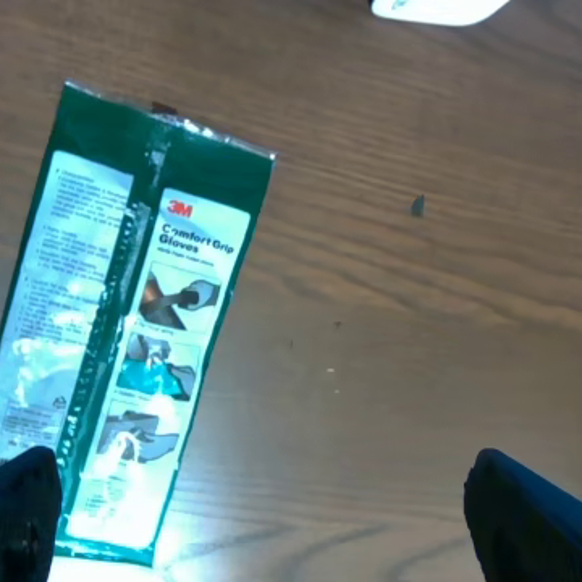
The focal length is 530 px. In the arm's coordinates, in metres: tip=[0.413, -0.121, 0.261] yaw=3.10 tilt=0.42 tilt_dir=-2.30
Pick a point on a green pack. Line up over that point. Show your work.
Green pack: pixel (126, 324)
Going straight down, the gripper lands at: (149, 293)
Error right in the image ≈ -0.015 m
Error up in the image ≈ -0.020 m
Image right, in the arm's axes = (cos(yaw), sin(yaw)) = (cos(3.10), sin(3.10)) = (-0.999, 0.042)
Image up, in the arm's axes = (-sin(yaw), cos(yaw)) = (-0.042, -0.999)
Move = error right · image right + error up · image up = -0.015 · (-0.999, 0.042) + (-0.020) · (-0.042, -0.999) = (0.016, 0.019) m
Target = tip + move = (0.413, -0.121) + (0.016, 0.019) = (0.429, -0.102) m
Distance to move = √(0.016² + 0.019²) = 0.025 m
Lined up to begin with (within 0.02 m)? 0.025 ≥ 0.02, so no
